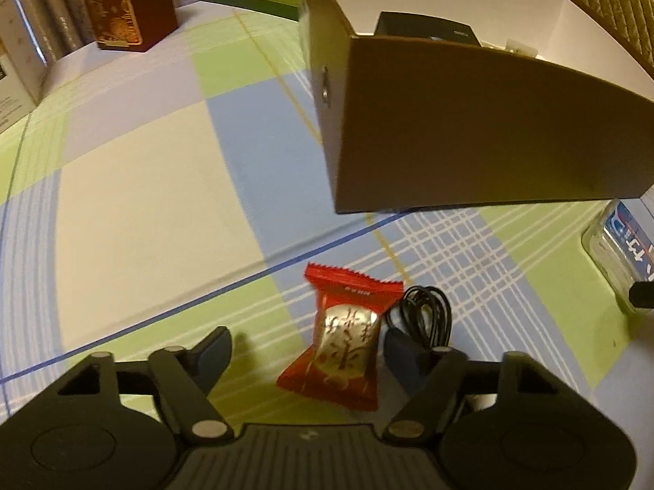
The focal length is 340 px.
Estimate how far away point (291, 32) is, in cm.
32.3
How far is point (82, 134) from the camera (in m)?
0.252
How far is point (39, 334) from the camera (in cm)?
16.8
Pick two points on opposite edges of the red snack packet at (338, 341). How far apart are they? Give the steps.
True span ≈ 6.6 cm
Opposite edges: (325, 400), (355, 272)
Span in the image = sqrt((355 - 325)^2 + (400 - 272)^2) = 131 px
